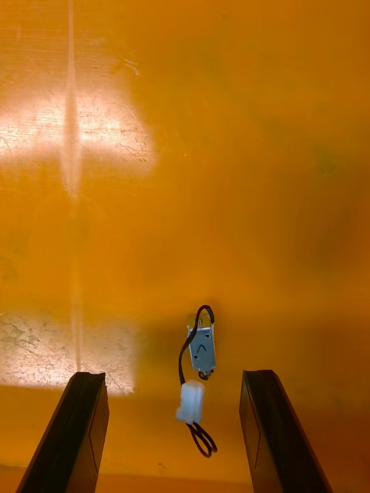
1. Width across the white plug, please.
~10 millimeters
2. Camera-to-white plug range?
~147 millimeters
